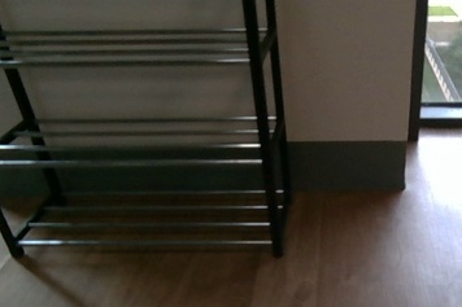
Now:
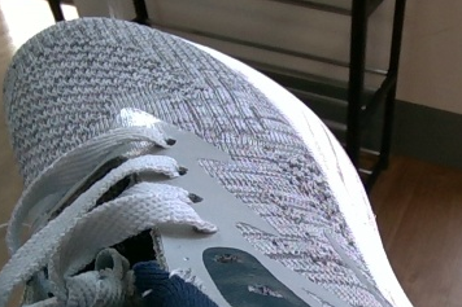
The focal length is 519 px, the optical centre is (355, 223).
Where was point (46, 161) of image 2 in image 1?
out of view
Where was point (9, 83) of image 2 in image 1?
out of view
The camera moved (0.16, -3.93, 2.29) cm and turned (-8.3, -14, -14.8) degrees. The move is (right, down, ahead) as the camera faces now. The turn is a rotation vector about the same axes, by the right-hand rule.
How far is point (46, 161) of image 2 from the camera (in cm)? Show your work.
Match in image 1: out of view, so can't triangulate
Depth ≈ 14.6 cm
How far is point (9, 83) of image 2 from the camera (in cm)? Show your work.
Match in image 1: out of view, so can't triangulate
Depth ≈ 17.2 cm
